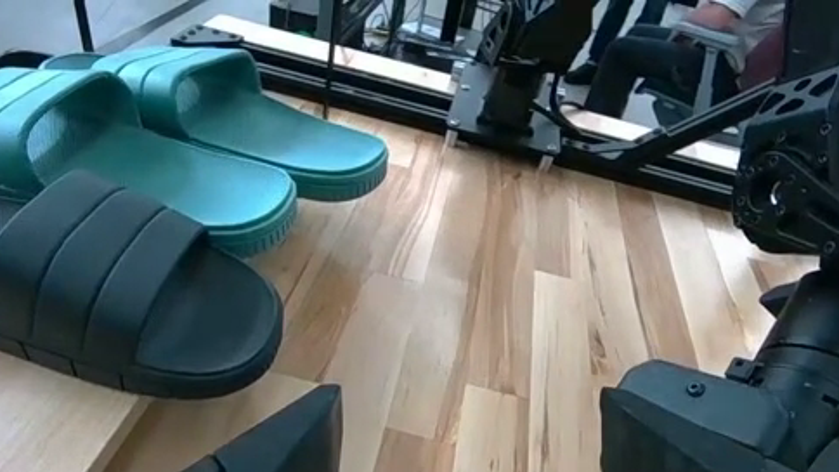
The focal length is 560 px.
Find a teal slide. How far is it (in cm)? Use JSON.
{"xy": [207, 106], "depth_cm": 40.2}
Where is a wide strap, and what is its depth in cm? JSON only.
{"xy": [87, 252], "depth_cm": 24.7}
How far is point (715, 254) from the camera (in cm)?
56.4
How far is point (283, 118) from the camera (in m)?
0.423
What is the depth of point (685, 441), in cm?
8.1
